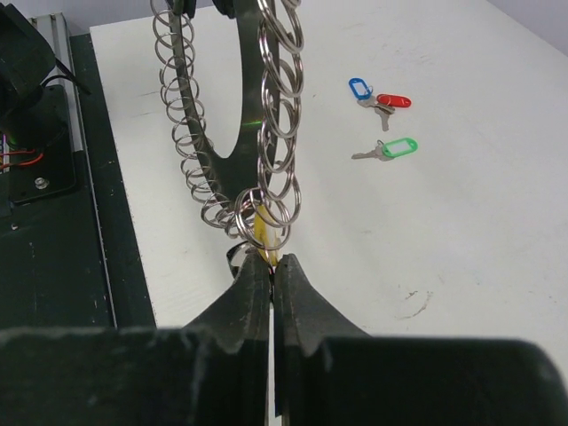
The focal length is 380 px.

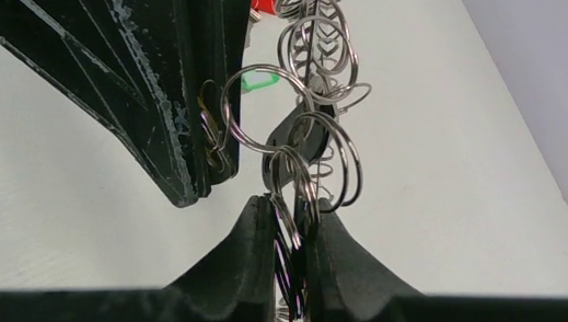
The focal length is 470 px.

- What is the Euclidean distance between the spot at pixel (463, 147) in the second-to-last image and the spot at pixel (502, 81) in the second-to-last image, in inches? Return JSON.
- {"result_in": 6.8}
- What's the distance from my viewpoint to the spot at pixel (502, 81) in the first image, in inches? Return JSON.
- {"result_in": 22.6}
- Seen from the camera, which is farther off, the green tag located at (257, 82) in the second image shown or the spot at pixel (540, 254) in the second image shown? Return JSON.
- {"result": "spot at pixel (540, 254) in the second image shown"}
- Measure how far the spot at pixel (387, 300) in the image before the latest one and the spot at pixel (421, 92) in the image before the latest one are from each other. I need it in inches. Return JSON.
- {"result_in": 13.1}
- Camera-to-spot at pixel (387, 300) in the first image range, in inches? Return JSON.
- {"result_in": 14.3}
